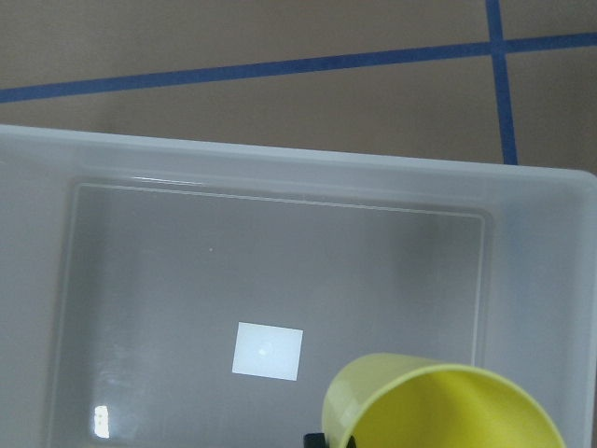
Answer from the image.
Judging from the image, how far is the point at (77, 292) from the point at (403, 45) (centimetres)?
Close to 24.7 cm.
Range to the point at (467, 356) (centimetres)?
It's 26.3 cm away.
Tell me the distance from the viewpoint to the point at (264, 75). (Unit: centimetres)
Estimated at 26.0 cm.
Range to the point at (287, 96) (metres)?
I'd say 0.259 m.
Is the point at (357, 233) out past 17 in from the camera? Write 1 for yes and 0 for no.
0
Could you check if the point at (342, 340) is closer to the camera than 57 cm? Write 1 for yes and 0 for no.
1
